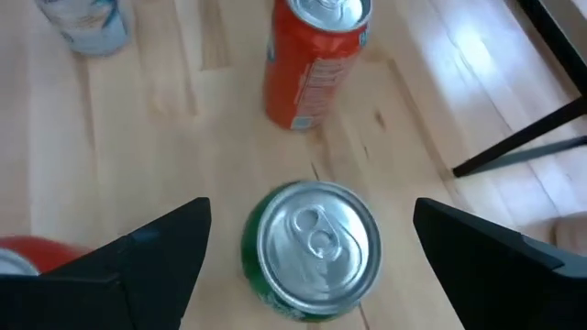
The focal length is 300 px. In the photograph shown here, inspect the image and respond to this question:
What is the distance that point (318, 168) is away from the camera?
0.887ft

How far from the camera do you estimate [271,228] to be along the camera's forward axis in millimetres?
124

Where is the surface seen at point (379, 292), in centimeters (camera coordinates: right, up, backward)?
(7.0, -10.5, -24.0)

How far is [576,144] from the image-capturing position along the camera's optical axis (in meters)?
0.329

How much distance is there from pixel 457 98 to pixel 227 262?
0.957 feet

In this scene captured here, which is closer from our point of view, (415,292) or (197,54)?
(415,292)

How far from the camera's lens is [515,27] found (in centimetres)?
38.6

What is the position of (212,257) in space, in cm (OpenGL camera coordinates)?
(-6.2, -7.3, -22.9)

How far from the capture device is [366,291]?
0.122 meters

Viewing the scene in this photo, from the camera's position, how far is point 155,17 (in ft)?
0.991

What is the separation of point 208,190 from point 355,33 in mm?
162

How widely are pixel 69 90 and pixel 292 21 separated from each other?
214 millimetres

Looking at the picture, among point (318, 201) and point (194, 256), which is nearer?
point (194, 256)

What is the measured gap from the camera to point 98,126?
25.2 cm

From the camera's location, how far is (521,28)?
1.271ft

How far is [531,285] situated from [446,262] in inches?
1.11

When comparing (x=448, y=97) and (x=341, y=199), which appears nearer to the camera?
(x=341, y=199)

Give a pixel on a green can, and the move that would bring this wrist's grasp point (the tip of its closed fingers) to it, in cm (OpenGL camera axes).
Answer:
(312, 246), offset (-0.2, -1.6, -1.4)
